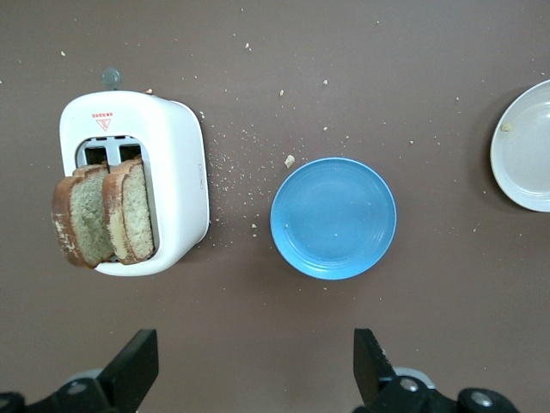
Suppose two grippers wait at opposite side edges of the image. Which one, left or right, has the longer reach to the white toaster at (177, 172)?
right
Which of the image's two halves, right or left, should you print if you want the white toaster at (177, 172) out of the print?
right
